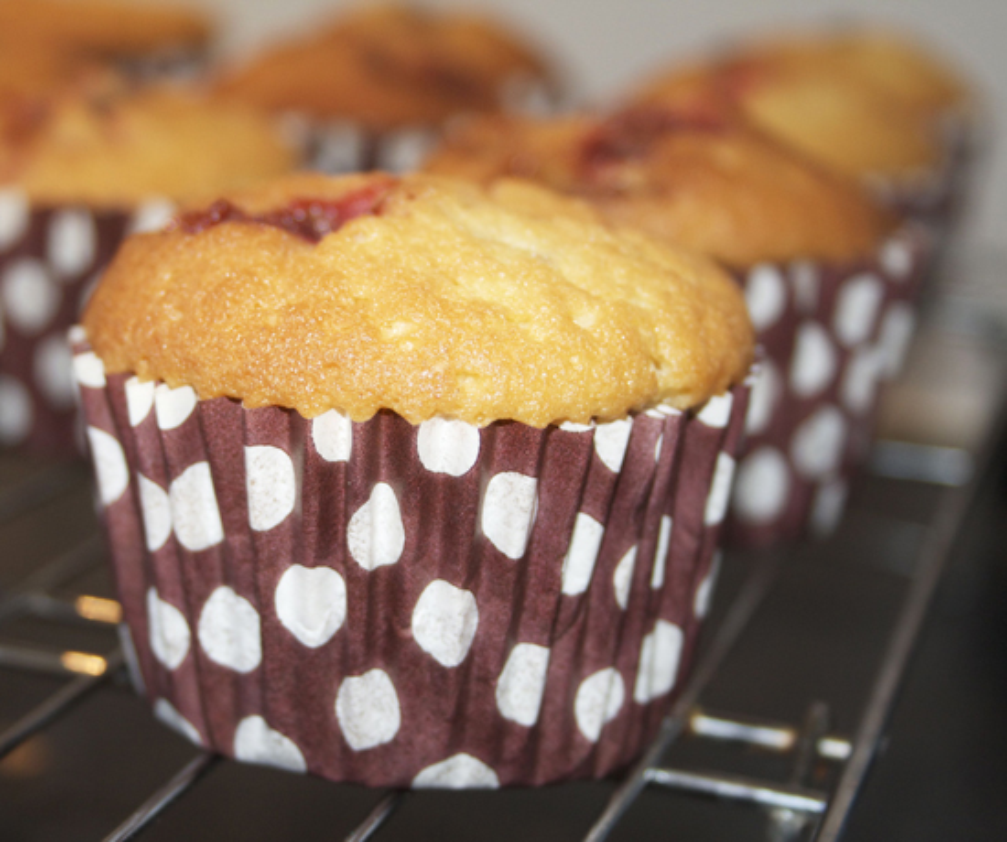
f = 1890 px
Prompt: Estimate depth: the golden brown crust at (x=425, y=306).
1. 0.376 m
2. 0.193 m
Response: 2. 0.193 m

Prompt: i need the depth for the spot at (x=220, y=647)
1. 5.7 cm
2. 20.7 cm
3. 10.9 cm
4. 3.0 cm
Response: 2. 20.7 cm

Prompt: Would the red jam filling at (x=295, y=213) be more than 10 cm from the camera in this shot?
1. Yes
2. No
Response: 1. Yes

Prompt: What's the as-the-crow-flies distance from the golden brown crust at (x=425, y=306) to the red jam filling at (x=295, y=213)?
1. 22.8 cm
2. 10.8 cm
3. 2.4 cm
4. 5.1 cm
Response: 3. 2.4 cm

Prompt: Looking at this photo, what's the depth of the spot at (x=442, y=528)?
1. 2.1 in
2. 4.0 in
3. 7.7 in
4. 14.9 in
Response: 3. 7.7 in

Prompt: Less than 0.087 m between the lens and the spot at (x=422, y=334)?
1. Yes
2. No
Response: 2. No

